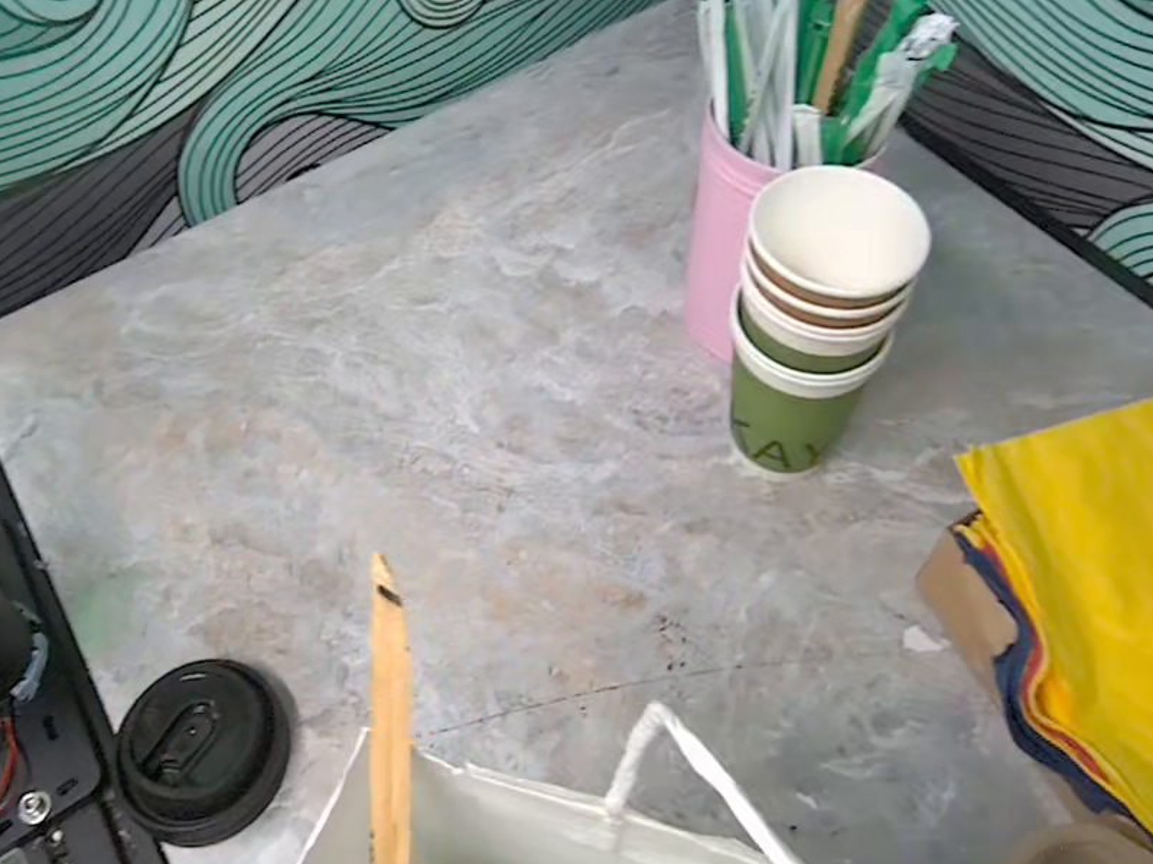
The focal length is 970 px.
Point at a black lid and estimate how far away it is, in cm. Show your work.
Position in the image: (198, 734)
Edges: (154, 681), (249, 823)
Size in pixels = √((249 − 154)² + (823 − 681)²) = 171 px
True size ≈ 8.7 cm
Depth = focal length × true size ÷ size in pixels = 970 × 8.7 ÷ 171 = 49.4 cm
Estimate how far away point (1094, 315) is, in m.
0.674
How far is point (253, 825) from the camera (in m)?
0.508
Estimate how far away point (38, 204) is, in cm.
74.6
